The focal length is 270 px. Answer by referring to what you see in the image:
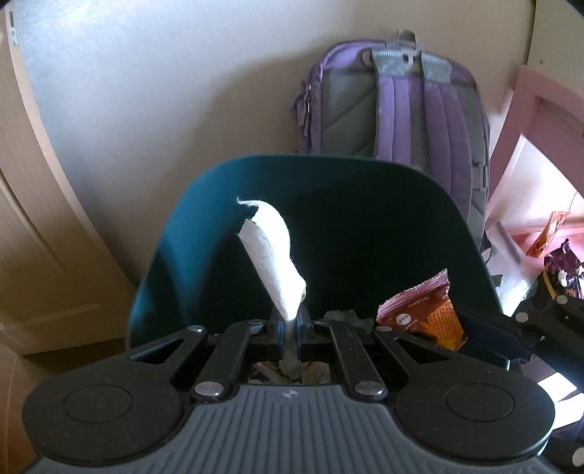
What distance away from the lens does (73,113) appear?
359 mm

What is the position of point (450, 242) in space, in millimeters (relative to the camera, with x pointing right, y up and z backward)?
(127, 0, -191)

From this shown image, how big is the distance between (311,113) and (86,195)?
52.6cm

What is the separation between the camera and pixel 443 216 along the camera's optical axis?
201 millimetres

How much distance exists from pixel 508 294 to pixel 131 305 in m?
1.036

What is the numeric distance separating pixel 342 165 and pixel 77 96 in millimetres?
493

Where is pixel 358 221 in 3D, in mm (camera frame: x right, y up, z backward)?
(72, 21, -280)

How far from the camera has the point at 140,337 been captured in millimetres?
132

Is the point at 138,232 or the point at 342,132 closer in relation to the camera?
the point at 342,132

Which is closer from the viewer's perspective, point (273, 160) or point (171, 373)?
point (171, 373)

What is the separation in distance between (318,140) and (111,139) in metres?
0.393

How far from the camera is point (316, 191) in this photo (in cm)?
26.2

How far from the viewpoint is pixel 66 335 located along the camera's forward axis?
2.147ft

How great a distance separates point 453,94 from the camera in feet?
1.010

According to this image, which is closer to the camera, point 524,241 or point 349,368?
point 349,368

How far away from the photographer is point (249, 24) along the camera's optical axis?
316mm

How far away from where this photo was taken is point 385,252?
286 mm

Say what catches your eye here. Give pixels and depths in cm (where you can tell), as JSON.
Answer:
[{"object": "dark teal trash bin", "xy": [329, 190], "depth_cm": 25.9}, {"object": "wooden door", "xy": [33, 233]}, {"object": "white tissue", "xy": [272, 252]}]
